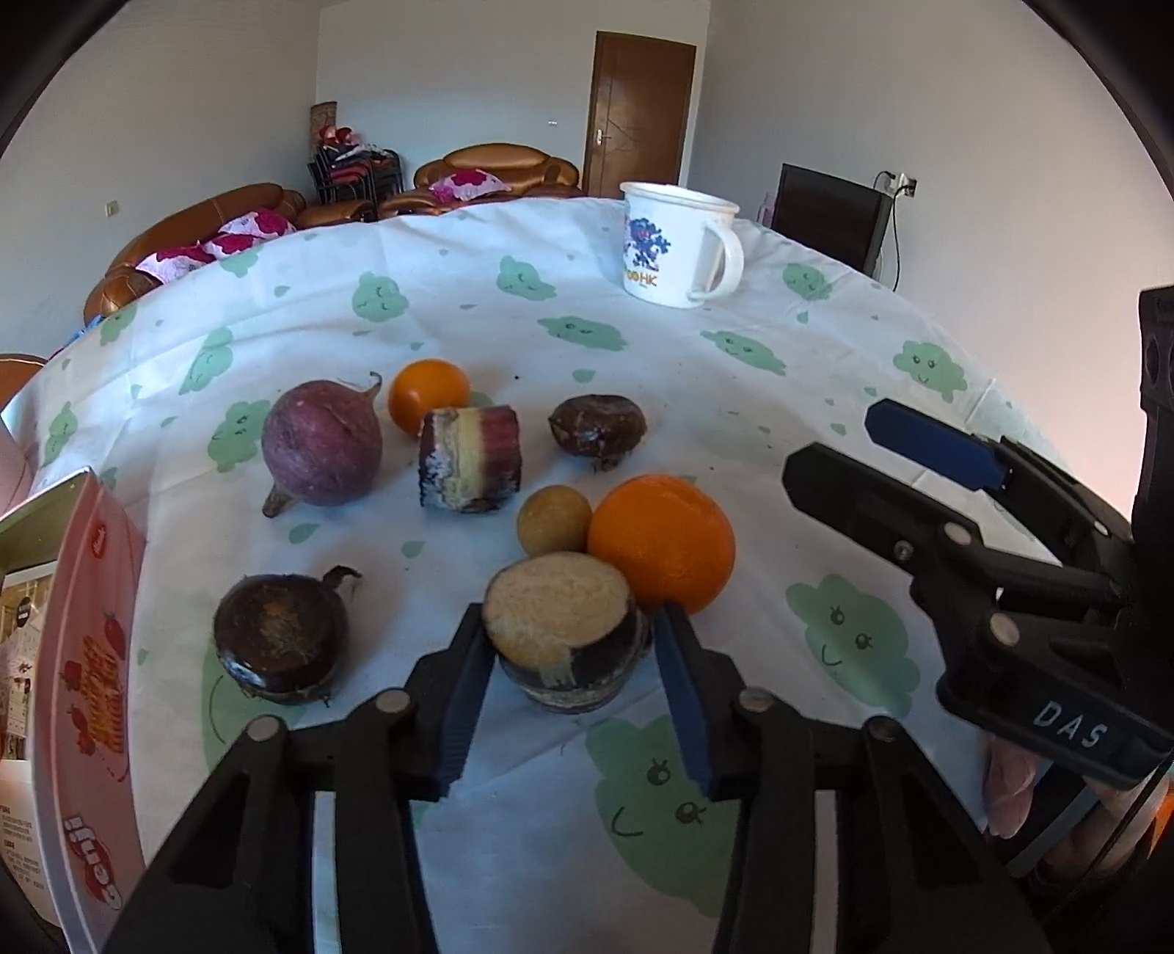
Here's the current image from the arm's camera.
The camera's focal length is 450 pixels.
Where is the dark bulb relative to the purple round root in the image, left or right? Answer: Right.
Does the purple round root appear to the left or to the right of the small tan round fruit near (555, 519) in the frame? Answer: Left.
Considering the gripper fingers open to 0.048 m, is the dark bulb narrow enough to fit between them? Write 1 for yes and 0 for no. Answer: 1
Please state how far the small tan round fruit near (555, 519) has to travel left/right, up/down and forward/back, in directions relative to the camera, to get to the small orange fruit near (428, 397). Answer: 0.056 m left / 0.050 m up / 0.039 m forward.
